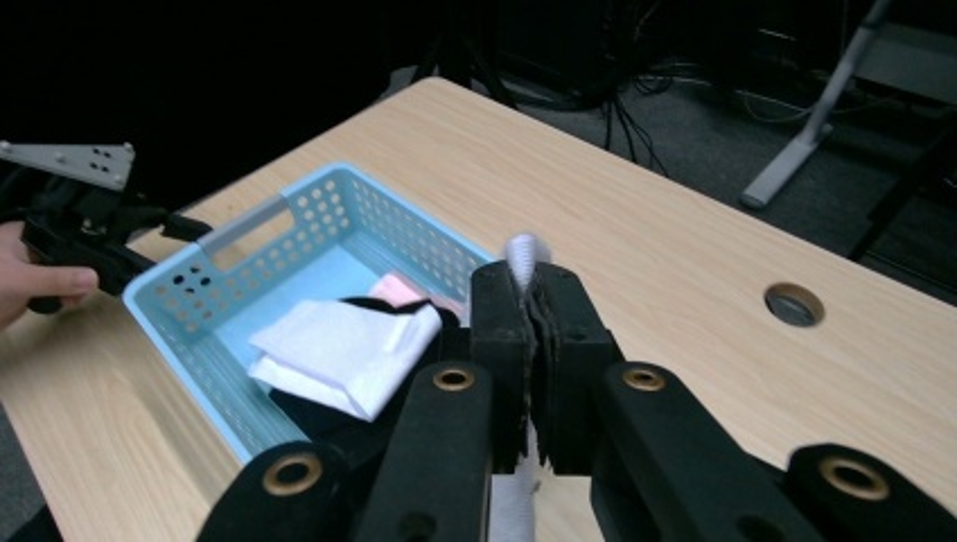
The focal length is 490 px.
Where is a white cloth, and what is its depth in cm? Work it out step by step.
Position in the image: (344, 348)
Opposite edges: (263, 355), (416, 363)
Size in the image = sqrt((416 - 263)**2 + (363 - 355)**2) = 153 px
Real size ~ 12.1 cm
Depth = focal length * real size / size in the image = 490 * 12.1 / 153 = 38.8 cm
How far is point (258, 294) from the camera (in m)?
0.451
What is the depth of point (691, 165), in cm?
153.9
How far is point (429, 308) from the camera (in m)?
0.381
